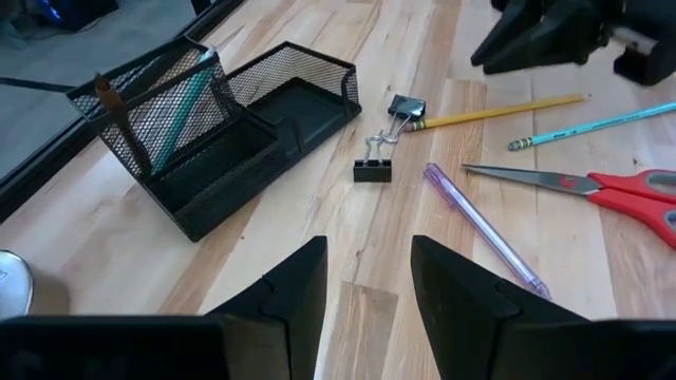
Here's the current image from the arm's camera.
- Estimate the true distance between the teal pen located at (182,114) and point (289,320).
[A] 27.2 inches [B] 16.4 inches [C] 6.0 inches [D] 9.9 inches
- D
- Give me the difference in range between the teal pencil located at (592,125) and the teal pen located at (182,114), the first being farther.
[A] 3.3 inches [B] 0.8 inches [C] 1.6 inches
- C
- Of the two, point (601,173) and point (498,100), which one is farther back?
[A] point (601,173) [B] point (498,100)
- B
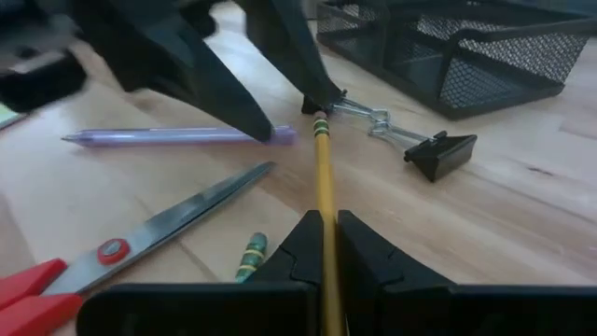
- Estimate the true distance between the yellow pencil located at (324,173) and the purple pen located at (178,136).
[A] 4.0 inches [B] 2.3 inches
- A
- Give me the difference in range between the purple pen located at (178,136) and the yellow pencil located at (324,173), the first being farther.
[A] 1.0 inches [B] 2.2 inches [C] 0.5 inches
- B
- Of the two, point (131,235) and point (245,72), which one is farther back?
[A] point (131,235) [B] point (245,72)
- B
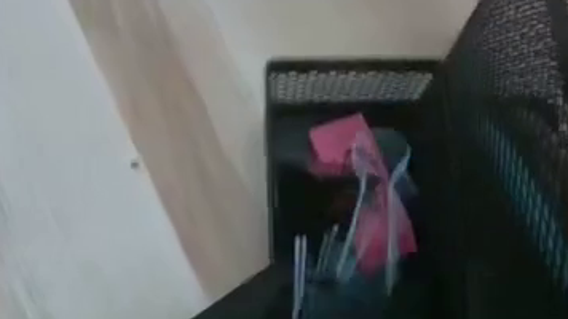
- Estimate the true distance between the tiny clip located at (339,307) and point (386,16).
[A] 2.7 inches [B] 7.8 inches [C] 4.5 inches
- C
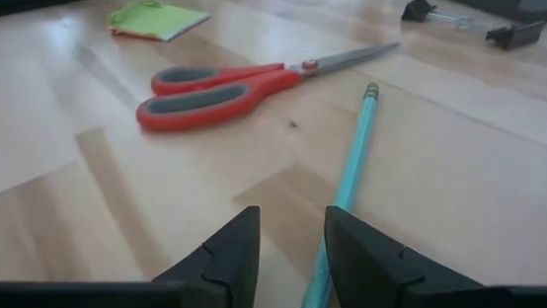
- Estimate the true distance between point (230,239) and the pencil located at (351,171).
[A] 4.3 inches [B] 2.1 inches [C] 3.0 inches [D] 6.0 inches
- C
